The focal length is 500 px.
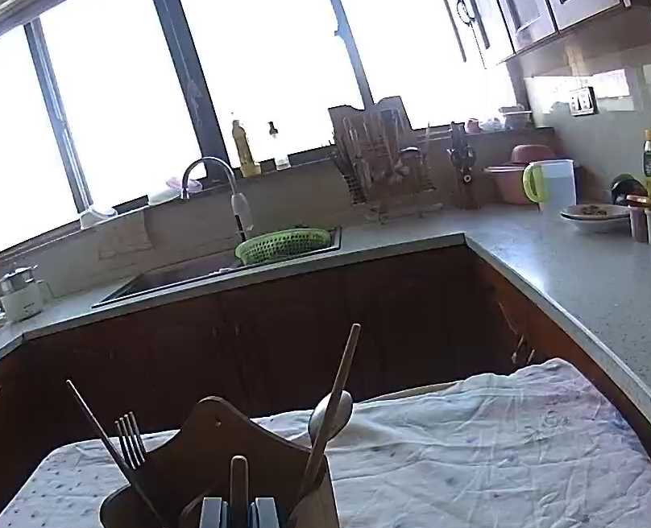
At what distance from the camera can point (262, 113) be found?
1.982 m

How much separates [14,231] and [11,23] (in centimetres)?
108.2

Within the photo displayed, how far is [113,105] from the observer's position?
79.03 inches

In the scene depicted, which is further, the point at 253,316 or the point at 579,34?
the point at 253,316

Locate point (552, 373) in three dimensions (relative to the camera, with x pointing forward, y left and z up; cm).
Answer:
(59.2, -30.1, -12.4)

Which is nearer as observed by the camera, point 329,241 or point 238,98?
point 329,241

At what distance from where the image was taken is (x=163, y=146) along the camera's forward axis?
2039 millimetres

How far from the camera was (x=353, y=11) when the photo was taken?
189.6cm

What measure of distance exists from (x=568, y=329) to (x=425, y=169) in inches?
42.01

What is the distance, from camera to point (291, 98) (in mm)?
1971

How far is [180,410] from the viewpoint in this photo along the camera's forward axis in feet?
4.784

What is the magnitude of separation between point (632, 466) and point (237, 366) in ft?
3.889

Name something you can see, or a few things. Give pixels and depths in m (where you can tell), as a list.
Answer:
- sink (174, 282)
- speckled countertop (649, 315): 0.589 m

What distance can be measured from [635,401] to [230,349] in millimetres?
1150

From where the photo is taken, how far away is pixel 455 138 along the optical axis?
1612 mm

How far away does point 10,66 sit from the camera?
1.939 m

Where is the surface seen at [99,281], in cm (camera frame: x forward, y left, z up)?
(193.3, 93.7, -4.6)

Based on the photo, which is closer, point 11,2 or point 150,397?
point 150,397
